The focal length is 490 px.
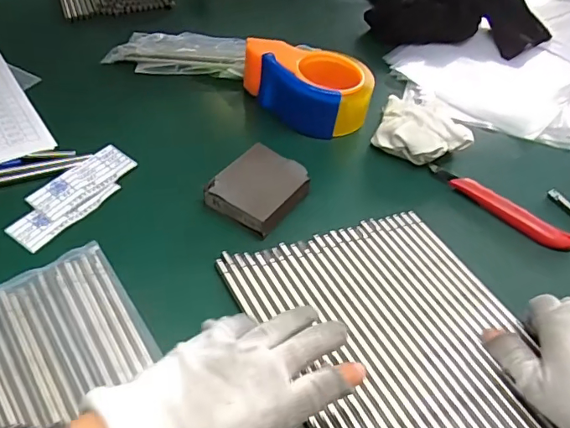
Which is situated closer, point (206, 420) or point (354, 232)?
point (206, 420)

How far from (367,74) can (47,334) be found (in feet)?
1.32

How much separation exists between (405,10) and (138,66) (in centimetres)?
35.4

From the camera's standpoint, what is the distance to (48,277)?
391 millimetres

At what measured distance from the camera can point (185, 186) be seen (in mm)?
471

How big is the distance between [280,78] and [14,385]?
0.37m

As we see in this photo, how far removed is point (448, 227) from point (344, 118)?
0.534 feet

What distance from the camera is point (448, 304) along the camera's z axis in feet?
1.31

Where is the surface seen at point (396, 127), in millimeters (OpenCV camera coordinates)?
(115, -90, 507)

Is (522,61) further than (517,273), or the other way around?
(522,61)

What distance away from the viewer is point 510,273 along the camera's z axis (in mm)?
443

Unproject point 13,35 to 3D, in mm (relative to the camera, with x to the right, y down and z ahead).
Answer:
(-343, -226, 622)

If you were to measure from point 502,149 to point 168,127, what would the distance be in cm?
36.6

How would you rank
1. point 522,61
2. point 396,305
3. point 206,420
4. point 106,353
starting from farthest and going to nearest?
point 522,61, point 396,305, point 106,353, point 206,420

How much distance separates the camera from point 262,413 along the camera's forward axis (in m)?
0.25

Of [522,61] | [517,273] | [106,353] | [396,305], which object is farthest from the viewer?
[522,61]

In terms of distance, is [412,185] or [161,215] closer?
[161,215]

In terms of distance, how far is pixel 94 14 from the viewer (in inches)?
26.34

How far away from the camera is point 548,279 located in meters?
0.43

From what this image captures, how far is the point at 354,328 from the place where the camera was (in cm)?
38.1

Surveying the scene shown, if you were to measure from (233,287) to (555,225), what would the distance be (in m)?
0.31

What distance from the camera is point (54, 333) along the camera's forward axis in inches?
14.19

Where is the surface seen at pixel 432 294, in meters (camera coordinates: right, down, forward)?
(0.122, 0.067, 0.406)
